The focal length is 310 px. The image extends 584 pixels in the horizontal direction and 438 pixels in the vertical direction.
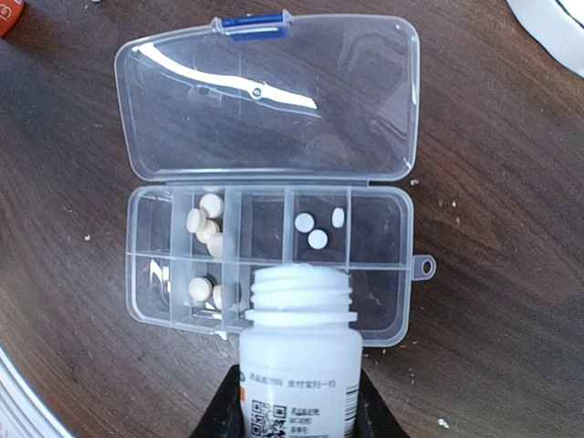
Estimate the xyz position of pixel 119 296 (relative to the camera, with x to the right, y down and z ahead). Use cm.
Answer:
(-9.9, 4.4, 15.0)

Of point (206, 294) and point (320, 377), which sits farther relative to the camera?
point (206, 294)

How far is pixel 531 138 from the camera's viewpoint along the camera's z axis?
12.6 centimetres

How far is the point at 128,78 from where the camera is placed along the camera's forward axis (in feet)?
0.37

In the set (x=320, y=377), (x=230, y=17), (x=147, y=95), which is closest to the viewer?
(x=320, y=377)

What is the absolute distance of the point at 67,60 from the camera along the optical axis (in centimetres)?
17.2

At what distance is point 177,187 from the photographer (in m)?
0.14

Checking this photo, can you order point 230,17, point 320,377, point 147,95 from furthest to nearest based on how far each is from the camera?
point 230,17, point 147,95, point 320,377

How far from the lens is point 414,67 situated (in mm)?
100

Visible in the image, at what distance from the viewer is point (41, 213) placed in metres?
0.16

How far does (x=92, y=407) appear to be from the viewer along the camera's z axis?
149mm

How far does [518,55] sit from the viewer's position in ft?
0.42

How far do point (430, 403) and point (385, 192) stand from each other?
0.11m

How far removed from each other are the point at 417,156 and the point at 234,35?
0.312 feet

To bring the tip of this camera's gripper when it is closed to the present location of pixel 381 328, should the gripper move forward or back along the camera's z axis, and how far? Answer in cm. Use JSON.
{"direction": "forward", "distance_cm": 3.8}

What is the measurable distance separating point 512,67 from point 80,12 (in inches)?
12.51

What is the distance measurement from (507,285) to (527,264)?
0.62 inches

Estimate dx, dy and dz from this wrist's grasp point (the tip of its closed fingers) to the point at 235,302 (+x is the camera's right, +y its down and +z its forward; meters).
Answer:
(-0.028, -0.017, 0.038)

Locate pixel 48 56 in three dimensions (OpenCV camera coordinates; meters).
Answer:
(-0.208, -0.135, 0.177)

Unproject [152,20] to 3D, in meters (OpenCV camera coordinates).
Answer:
(-0.095, -0.130, 0.162)

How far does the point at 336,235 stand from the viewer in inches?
5.30

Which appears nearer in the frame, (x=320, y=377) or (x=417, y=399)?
(x=320, y=377)

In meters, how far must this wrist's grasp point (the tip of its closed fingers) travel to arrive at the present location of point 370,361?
0.05

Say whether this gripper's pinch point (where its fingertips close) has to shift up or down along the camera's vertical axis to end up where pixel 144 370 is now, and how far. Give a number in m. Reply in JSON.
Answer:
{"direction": "down", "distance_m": 0.031}

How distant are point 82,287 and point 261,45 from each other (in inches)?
6.56

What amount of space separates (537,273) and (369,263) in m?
0.09
